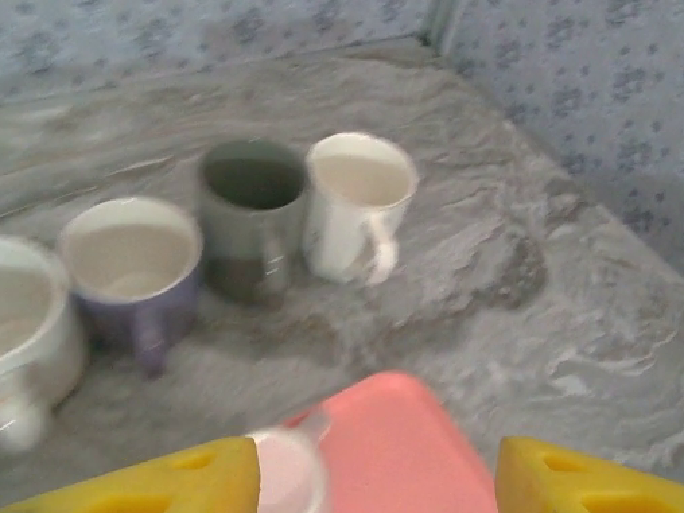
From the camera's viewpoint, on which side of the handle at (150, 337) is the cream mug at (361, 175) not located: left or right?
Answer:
Left.
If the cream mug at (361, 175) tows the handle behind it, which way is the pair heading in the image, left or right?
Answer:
Right.
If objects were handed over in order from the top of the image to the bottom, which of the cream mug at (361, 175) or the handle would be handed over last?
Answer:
The handle.
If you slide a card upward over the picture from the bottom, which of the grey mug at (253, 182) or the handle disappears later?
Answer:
The grey mug.
